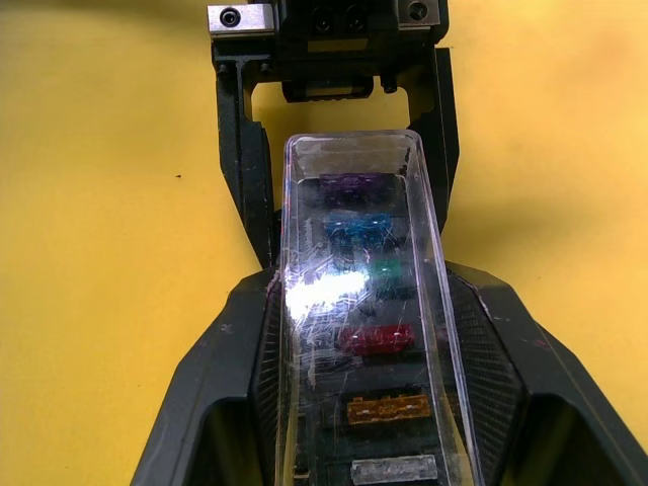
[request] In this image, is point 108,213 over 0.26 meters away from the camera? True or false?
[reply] false
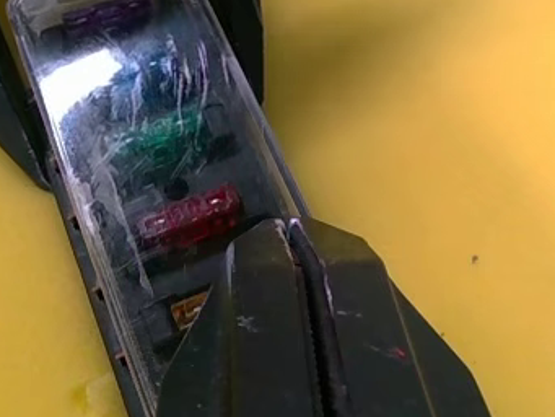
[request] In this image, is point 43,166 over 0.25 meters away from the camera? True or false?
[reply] false
